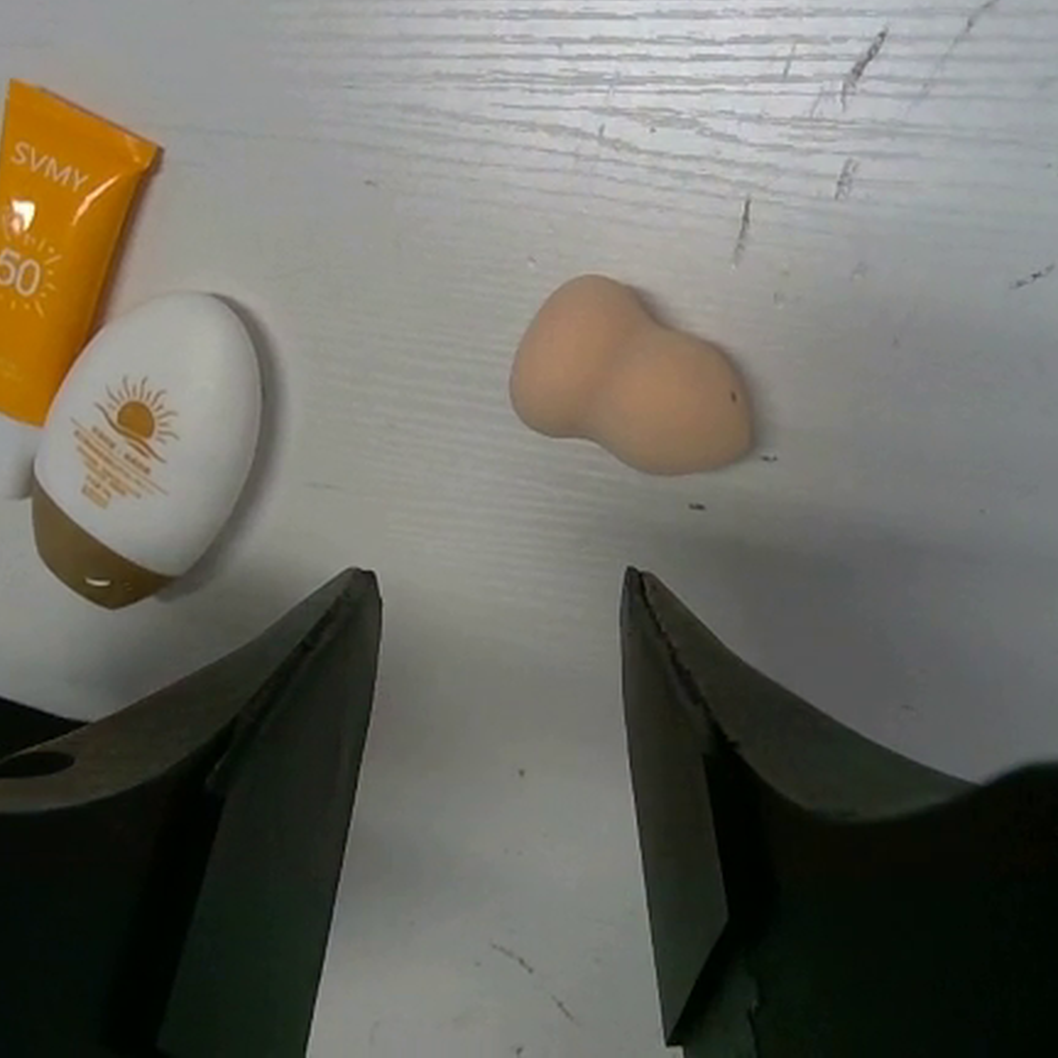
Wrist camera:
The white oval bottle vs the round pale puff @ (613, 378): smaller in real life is the round pale puff.
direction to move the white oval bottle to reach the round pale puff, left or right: right
